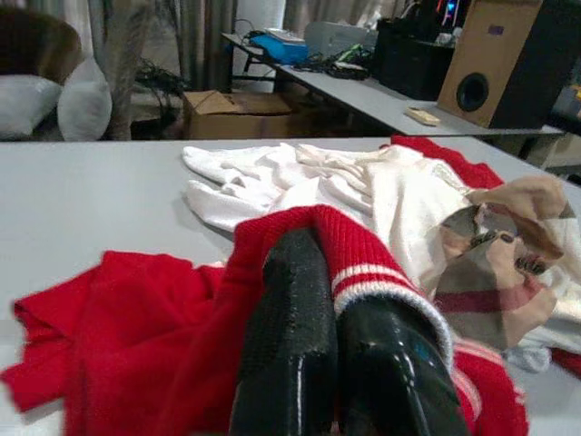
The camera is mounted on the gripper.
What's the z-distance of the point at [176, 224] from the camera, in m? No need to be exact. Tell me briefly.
The camera is separated from the point at [176, 224] by 0.44 m.
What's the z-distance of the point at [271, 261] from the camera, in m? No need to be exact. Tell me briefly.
The camera is separated from the point at [271, 261] by 0.08 m.
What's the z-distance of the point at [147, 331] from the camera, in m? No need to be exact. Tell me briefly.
The camera is separated from the point at [147, 331] by 0.27 m.
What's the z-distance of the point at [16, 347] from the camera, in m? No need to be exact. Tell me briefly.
The camera is separated from the point at [16, 347] by 0.27 m.
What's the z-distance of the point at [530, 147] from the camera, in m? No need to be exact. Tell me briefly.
The camera is separated from the point at [530, 147] by 1.20 m.
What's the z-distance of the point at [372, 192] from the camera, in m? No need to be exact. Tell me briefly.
The camera is separated from the point at [372, 192] by 0.42 m.
